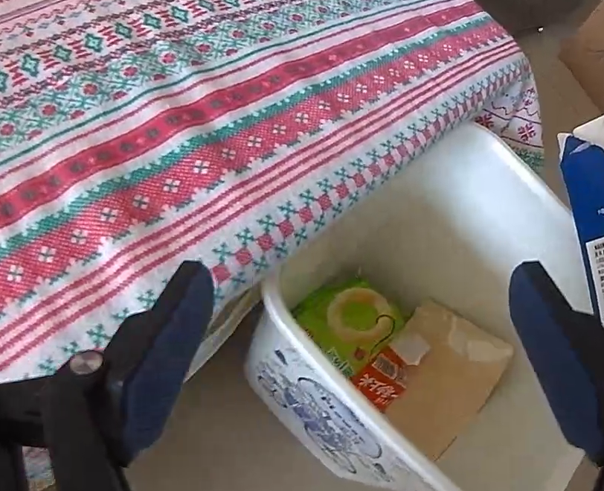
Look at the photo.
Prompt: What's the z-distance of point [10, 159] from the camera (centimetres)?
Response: 16.1cm.

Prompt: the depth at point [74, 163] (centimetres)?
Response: 16.8cm.

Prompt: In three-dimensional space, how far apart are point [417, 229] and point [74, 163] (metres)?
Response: 0.318m.

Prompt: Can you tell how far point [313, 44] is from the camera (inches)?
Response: 9.4in.

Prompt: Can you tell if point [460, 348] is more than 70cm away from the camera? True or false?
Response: False.

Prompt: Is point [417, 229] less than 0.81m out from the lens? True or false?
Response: True.

